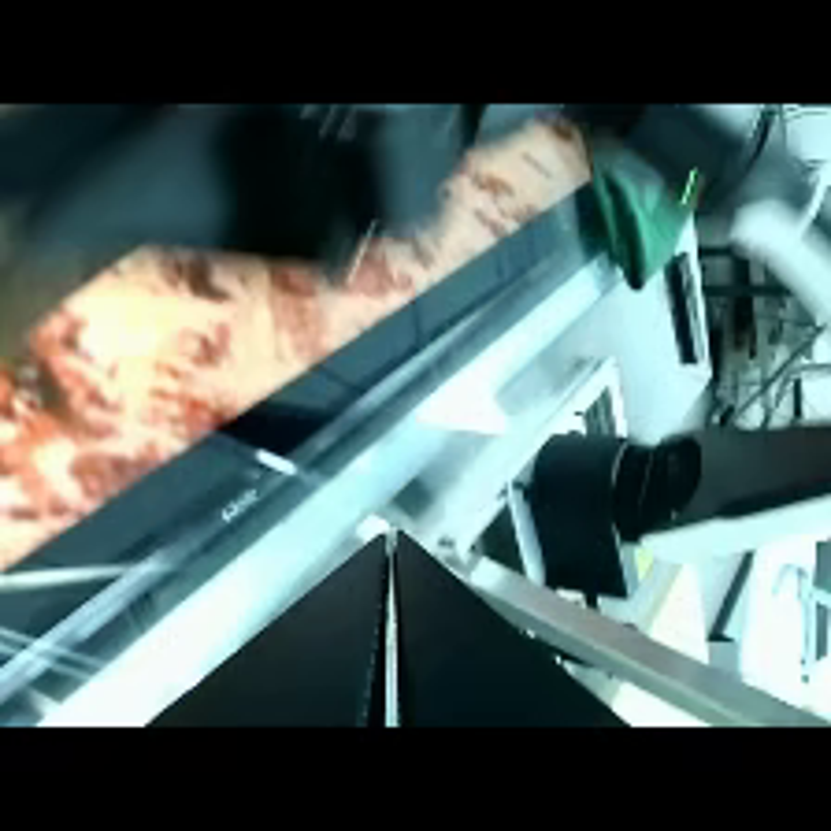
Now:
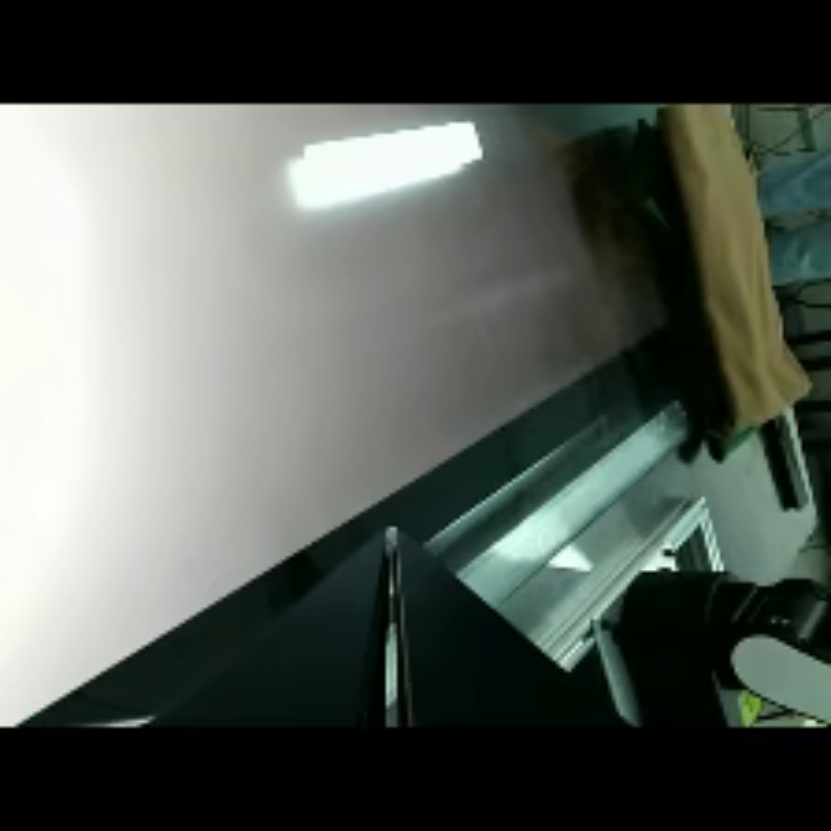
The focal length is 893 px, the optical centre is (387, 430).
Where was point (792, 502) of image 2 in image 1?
[689, 358]
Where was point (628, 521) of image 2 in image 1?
[544, 380]
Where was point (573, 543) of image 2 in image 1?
[490, 405]
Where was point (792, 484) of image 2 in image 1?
[691, 339]
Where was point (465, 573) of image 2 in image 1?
[387, 440]
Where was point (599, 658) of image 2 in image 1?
[510, 517]
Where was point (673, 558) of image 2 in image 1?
[581, 419]
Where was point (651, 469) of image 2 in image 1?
[567, 328]
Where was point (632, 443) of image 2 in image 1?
[551, 303]
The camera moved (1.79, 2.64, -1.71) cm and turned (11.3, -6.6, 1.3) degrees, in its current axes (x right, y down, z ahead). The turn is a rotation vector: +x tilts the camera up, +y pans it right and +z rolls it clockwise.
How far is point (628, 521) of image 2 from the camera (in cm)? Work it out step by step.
Same point in image 1: (544, 380)
Lens distortion: small
Corrected for the turn = (544, 380) rotated by (-11.3, 6.6, -1.3) degrees = (656, 553)
Parallax in y = 553 - 521 = 32 px
Pixels from centre = 553 - 430 = 123 px
Depth = (focal length * move down - pixels from centre * move ahead) / parallax = (893 * 2.64 - 123 * (-1.71)) / 32 = (2357.52 - (-210.33)) / 32 = 2567.85 / 32 = 80.2 cm
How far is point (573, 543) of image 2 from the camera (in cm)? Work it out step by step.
Same point in image 1: (490, 405)
Lens distortion: small
Corrected for the turn = (490, 405) rotated by (-11.3, 6.6, -1.3) degrees = (600, 580)
Parallax in y = 580 - 543 = 37 px
Pixels from centre = 580 - 430 = 150 px
Depth = (focal length * move down - pixels from centre * move ahead) / parallax = (893 * 2.64 - 150 * (-1.71)) / 37 = (2357.52 - (-256.5)) / 37 = 2614.02 / 37 = 70.6 cm
